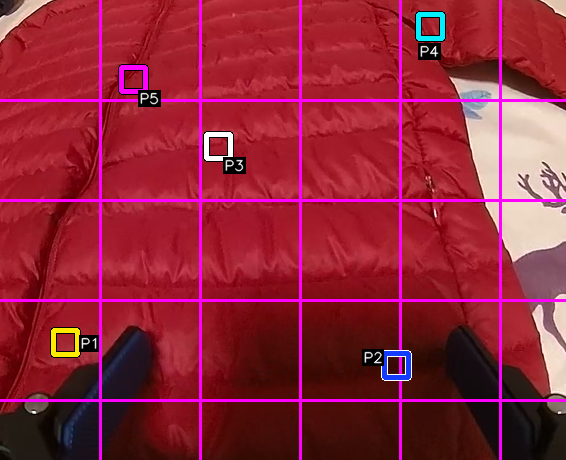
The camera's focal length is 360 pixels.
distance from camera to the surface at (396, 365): 11 cm.
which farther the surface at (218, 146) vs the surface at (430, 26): The surface at (430, 26).
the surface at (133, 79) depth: 20 cm.
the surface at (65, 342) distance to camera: 11 cm.
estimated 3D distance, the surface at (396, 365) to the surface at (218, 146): 12 cm.
